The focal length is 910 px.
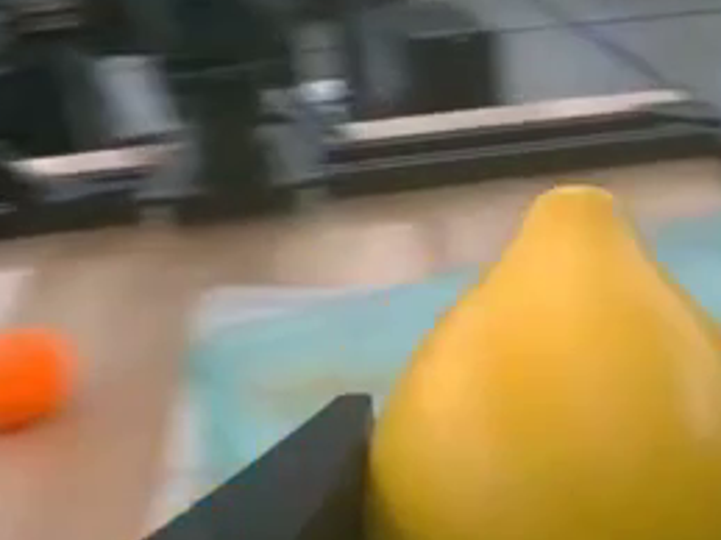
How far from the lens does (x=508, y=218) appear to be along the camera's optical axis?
597 millimetres

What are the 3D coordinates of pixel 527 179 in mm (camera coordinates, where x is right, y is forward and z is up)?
(124, 656, 66)

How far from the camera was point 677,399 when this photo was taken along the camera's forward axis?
0.262ft

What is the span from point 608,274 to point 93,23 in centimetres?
40.2

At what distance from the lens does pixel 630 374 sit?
0.266ft

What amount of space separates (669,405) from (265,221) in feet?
1.87

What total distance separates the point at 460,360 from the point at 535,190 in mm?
564

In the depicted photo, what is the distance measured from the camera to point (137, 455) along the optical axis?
409mm

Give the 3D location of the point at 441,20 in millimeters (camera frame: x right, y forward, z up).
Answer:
(229, 2485, 681)

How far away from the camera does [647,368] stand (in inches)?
3.20

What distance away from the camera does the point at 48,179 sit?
2.246 ft

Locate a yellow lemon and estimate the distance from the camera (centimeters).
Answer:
[577, 499], 7.7 centimeters

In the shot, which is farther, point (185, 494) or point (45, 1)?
point (45, 1)

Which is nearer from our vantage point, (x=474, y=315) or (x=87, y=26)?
(x=474, y=315)

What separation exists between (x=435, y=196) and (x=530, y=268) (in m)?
0.56

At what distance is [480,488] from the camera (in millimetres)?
80

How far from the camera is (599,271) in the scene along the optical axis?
90 mm

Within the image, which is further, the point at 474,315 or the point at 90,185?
the point at 90,185
